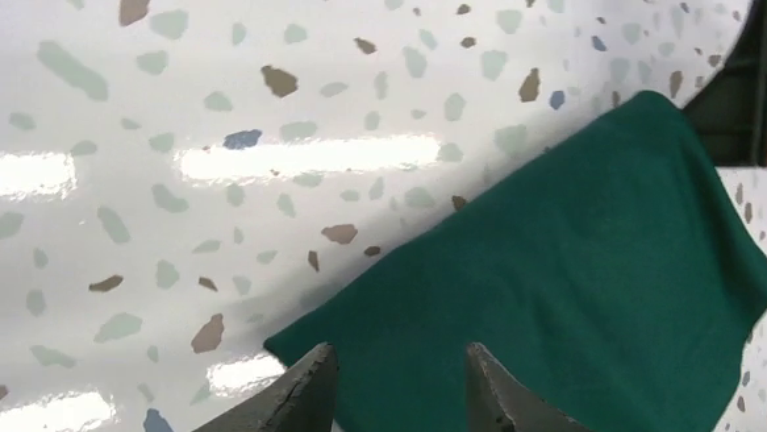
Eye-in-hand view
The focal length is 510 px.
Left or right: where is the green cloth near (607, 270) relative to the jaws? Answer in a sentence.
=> It's right for the green cloth.
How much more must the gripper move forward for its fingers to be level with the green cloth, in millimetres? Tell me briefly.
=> 117 millimeters more.
